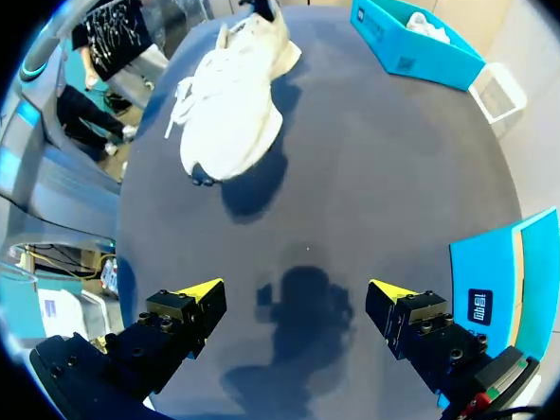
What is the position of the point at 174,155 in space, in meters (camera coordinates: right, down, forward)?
(-0.211, -0.107, 0.348)

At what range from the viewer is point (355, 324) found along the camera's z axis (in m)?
0.239

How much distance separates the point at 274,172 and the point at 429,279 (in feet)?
1.005

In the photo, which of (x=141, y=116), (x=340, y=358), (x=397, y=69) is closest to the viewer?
(x=340, y=358)

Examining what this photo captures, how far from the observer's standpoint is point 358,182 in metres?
0.290

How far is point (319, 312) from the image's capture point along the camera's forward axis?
251 mm

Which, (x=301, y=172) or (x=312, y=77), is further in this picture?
(x=312, y=77)

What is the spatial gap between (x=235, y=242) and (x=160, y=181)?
0.666 ft

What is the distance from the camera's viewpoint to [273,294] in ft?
0.871

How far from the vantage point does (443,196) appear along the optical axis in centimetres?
26.4

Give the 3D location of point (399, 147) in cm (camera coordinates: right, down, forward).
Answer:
(21.0, -11.4, 29.6)

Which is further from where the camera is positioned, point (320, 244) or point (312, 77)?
point (312, 77)

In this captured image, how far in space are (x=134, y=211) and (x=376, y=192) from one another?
0.455 meters

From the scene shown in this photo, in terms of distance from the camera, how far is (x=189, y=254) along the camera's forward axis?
29.5cm

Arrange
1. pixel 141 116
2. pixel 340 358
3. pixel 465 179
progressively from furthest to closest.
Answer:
pixel 141 116 > pixel 465 179 > pixel 340 358

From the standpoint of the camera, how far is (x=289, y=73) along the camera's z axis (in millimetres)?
369

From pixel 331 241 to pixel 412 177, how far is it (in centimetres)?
18.2

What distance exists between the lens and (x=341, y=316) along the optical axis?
24.5 centimetres

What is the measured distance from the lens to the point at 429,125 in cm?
30.1

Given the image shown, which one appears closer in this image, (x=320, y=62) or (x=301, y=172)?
(x=301, y=172)

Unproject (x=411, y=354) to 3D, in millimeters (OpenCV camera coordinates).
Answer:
(49, 57, 49)

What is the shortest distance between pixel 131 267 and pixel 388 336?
421 millimetres

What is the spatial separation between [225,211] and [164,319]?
246mm
